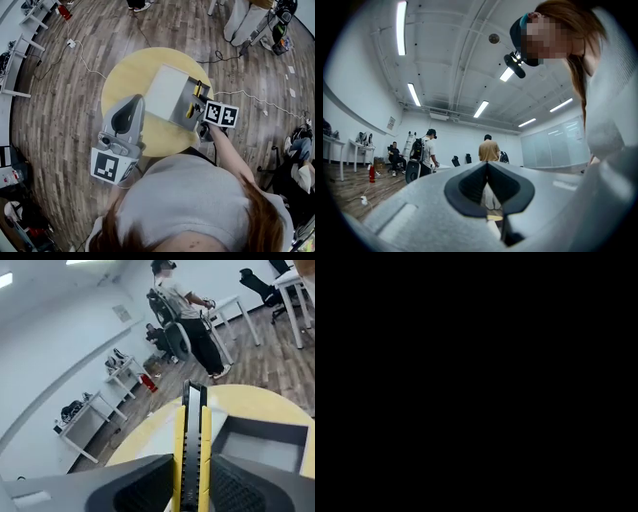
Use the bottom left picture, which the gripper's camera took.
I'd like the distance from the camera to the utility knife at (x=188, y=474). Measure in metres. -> 0.10 meters.
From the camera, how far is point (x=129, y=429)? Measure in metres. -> 2.23 meters.
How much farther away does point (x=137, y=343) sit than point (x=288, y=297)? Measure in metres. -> 3.15 meters.
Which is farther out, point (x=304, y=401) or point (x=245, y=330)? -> Point (x=245, y=330).
